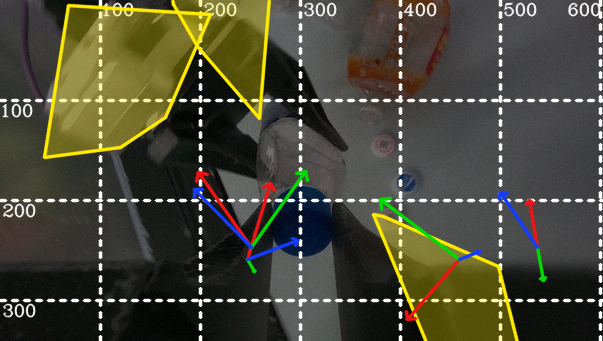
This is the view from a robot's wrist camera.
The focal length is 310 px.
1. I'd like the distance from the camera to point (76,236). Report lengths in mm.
I'd estimate 425 mm.
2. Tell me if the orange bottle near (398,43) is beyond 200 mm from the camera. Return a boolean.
True
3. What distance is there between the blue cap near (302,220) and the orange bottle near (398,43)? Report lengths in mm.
361 mm or so.
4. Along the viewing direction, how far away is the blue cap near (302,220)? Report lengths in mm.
Its depth is about 133 mm.
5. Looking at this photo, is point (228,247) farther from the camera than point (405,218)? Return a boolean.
False
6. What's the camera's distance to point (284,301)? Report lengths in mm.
It's 388 mm away.
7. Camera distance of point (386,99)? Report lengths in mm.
It's roughly 435 mm from the lens.
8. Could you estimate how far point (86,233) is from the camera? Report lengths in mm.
Around 424 mm.
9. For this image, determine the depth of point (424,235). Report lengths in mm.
Somewhere near 391 mm.
